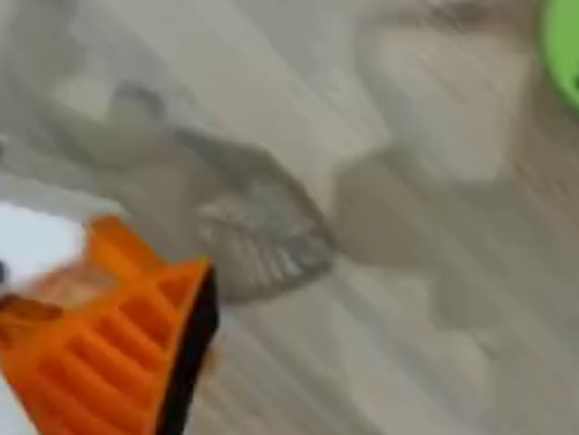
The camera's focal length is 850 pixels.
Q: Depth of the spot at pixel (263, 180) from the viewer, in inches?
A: roughly 17.3 inches
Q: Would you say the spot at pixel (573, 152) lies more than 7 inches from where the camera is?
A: yes
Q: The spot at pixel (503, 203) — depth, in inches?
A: roughly 16.2 inches
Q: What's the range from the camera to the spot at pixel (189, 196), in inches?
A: roughly 17.7 inches
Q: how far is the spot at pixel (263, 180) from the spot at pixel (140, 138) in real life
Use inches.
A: roughly 2.6 inches
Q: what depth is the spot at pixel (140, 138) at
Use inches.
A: roughly 17.7 inches
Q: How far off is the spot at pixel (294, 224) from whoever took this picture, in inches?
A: roughly 17.3 inches
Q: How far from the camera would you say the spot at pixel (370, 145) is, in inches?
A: roughly 16.6 inches
